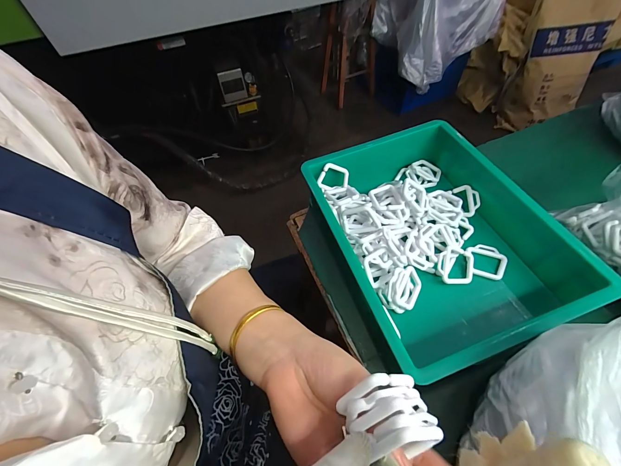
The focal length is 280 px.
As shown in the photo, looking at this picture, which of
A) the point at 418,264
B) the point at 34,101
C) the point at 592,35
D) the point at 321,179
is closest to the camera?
the point at 34,101

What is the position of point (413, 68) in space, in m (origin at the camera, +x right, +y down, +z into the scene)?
(0.591, -0.941, 1.595)

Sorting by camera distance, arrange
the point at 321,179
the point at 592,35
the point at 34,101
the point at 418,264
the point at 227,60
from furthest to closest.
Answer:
the point at 592,35
the point at 227,60
the point at 321,179
the point at 418,264
the point at 34,101

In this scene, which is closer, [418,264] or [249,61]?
[418,264]

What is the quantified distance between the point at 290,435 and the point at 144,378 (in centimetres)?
11.1

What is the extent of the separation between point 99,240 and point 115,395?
95 millimetres

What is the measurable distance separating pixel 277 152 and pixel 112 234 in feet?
5.907

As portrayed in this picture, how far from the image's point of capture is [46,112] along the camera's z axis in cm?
15.9

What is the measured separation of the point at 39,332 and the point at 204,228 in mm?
191

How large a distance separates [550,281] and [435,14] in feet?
5.919

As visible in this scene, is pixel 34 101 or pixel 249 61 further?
pixel 249 61

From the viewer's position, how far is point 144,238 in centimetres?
24.4

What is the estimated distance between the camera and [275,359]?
0.737 ft

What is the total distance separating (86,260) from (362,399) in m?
0.196

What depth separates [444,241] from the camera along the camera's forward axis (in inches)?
16.65

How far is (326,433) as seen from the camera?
8.23 inches

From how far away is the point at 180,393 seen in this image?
0.661 ft

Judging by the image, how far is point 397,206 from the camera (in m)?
0.414

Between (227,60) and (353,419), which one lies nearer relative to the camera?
(353,419)

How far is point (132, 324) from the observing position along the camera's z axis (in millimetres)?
170

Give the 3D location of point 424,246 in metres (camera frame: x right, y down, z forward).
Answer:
(0.164, 0.019, 0.401)

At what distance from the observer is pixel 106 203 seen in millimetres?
188

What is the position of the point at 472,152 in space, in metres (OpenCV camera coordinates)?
(0.259, -0.129, 0.444)
